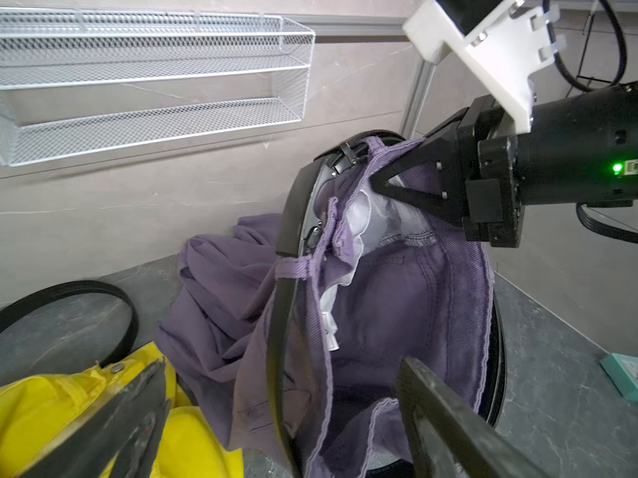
Distance between end-effector fingertips and the waistband at (x=466, y=279)? Give it in cm. Answer: roughly 18.5 centimeters
